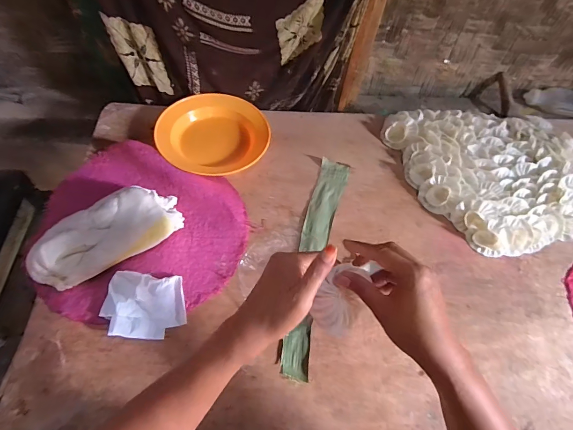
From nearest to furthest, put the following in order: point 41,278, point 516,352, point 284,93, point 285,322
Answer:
point 285,322, point 41,278, point 516,352, point 284,93

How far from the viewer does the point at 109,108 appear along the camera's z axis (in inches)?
29.97

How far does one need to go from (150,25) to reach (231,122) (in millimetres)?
225

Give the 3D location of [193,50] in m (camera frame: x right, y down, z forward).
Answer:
(-0.182, -0.320, 0.678)

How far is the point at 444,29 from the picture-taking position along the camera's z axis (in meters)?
0.833

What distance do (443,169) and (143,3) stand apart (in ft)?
2.054

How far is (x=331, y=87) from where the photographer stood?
0.751 m

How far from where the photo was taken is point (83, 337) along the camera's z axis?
19.73 inches

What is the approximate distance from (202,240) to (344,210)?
0.876ft

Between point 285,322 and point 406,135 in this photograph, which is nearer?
point 285,322

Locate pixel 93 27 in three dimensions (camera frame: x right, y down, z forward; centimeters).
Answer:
(-38.9, -37.7, 70.2)

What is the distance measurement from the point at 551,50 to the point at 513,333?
74.9cm

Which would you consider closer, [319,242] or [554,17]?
[319,242]

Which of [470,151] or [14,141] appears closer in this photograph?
[470,151]

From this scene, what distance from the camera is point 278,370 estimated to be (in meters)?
0.507

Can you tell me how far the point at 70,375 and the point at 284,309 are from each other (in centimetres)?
35.9

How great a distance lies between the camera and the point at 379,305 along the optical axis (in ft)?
1.136

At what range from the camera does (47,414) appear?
0.452 m

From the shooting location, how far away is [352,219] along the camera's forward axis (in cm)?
65.4

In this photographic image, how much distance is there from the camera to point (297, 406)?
0.491 m

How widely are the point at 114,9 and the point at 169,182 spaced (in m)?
0.309

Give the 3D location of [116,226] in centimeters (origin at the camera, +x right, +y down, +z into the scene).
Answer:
(-25.2, 1.8, 51.7)

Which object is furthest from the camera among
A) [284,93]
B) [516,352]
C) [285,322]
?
[284,93]
